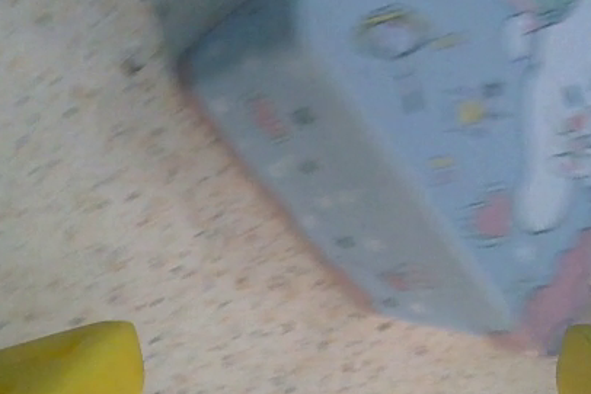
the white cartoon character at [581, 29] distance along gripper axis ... 0.116 metres
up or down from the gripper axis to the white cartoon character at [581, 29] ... up
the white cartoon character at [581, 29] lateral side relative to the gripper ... right
